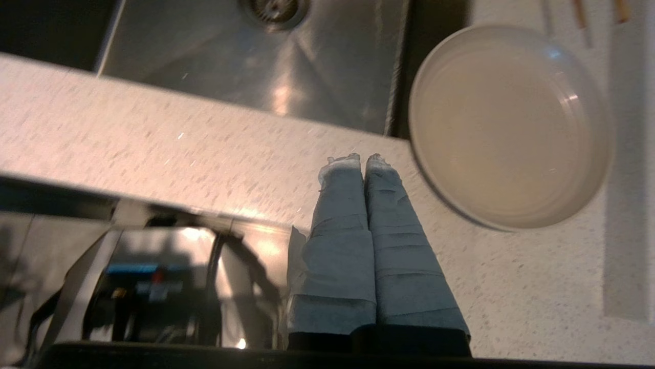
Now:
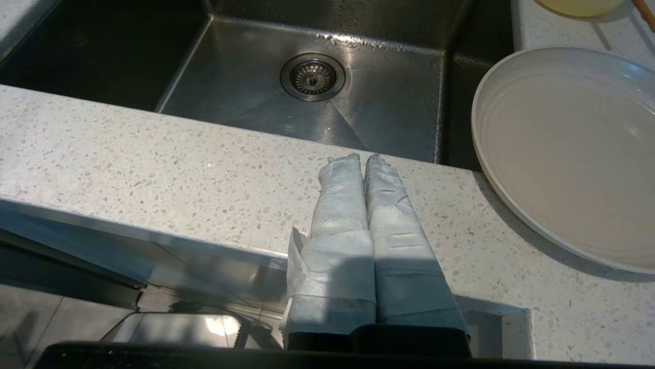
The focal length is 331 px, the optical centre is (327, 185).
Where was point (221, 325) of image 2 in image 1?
[198, 237]
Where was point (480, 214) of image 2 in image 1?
[410, 180]
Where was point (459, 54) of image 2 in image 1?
out of view
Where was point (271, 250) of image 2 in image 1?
[241, 212]
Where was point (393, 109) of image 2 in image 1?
[355, 44]
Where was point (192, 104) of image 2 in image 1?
[145, 31]
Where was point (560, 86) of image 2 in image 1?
[494, 63]
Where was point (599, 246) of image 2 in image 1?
[492, 207]
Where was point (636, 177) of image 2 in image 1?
[534, 150]
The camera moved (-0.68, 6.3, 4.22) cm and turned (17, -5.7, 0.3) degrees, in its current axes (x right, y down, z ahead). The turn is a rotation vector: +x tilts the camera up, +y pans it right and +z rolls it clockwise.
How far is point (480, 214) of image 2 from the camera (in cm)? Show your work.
Match in image 1: (410, 180)
Lens distortion: small
Without the rotation = (410, 180) rotated by (-17, 5.7, -0.3) degrees = (451, 282)
Disparity in y = 282 - 214 = 68 px
Pixels from centre = 282 - 185 = 97 px
Depth = (focal length * move down - pixels from centre * move ahead) / disparity = (331 * 6.3 - 97 * 4.22) / 68 = (2085.3 - 409.34) / 68 = 1675.96 / 68 = 24.6 cm
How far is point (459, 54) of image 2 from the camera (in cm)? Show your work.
Match in image 1: out of view, so can't triangulate
Depth by eye ≈ 55.4 cm
